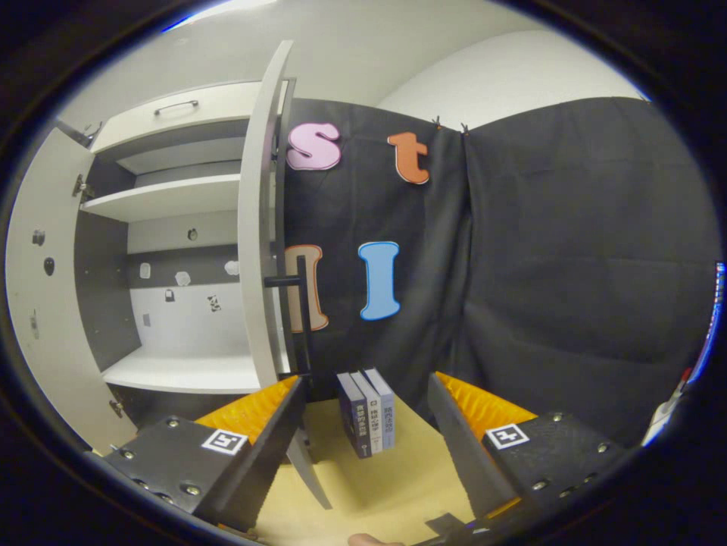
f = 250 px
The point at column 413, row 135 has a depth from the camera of 83 cm.
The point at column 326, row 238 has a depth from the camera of 76 cm.
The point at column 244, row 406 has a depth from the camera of 9 cm.
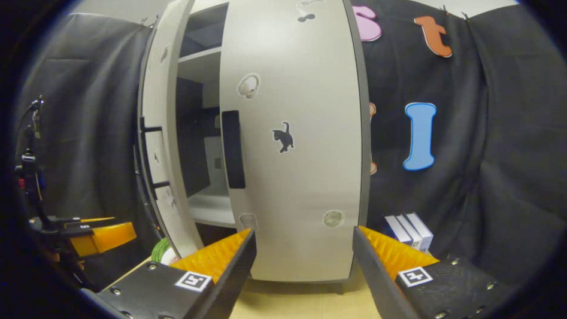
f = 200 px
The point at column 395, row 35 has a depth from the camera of 52 cm.
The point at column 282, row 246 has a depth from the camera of 39 cm.
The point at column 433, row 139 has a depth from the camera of 58 cm.
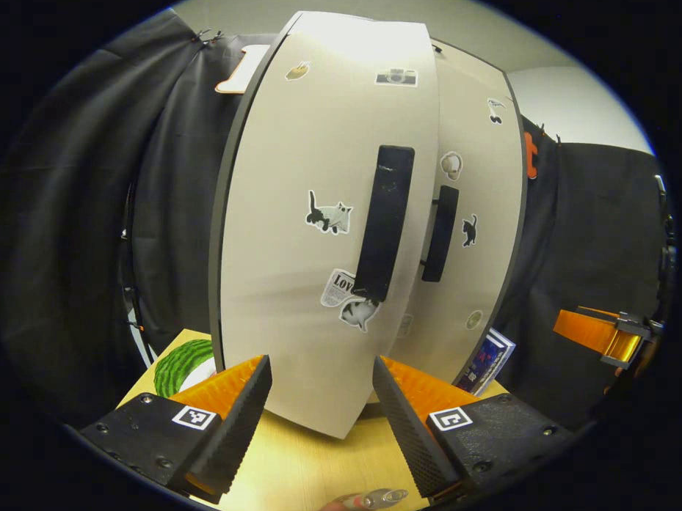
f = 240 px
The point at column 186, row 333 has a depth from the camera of 66 cm.
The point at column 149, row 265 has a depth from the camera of 54 cm.
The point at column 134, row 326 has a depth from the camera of 54 cm.
